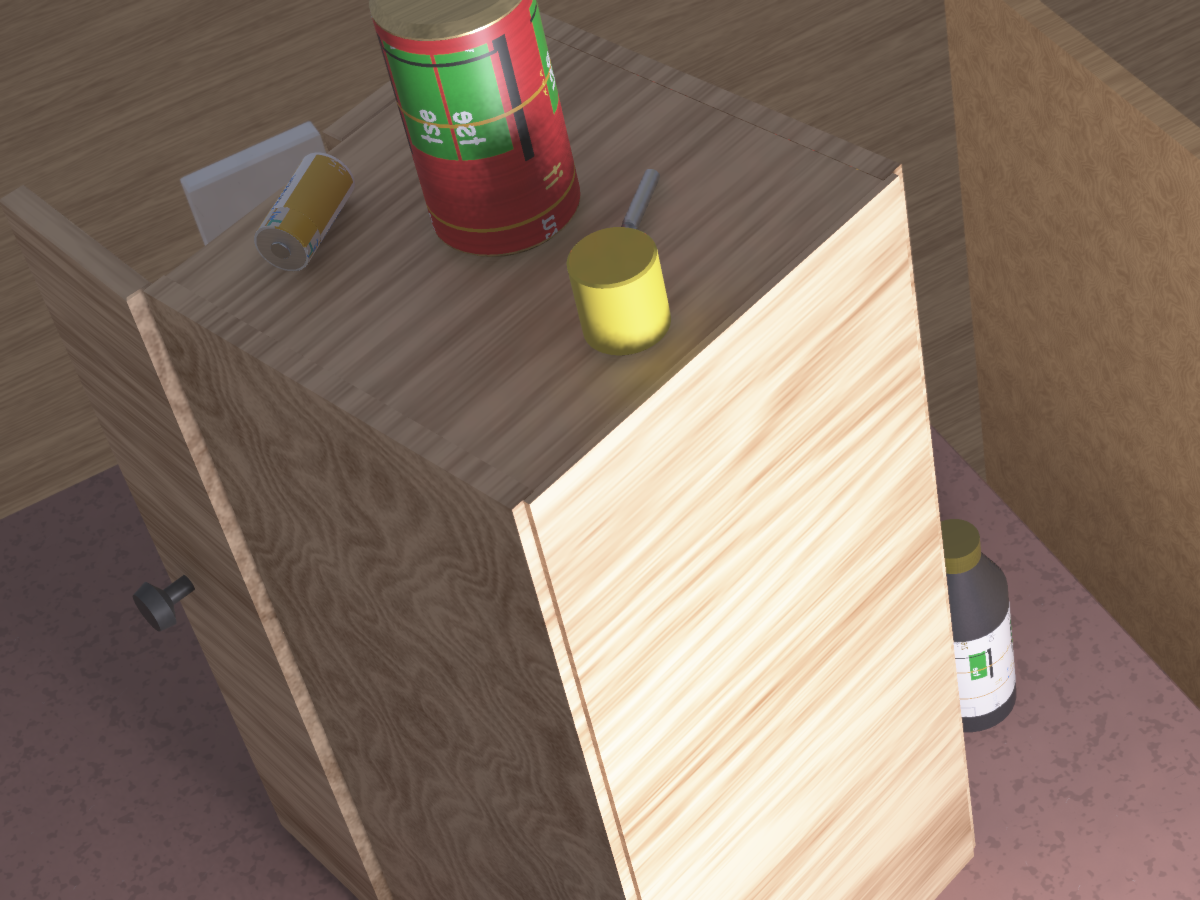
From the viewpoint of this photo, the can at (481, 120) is 97.7 cm away.
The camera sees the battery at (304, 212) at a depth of 104.0 cm.
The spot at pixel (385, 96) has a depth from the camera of 112.9 cm.
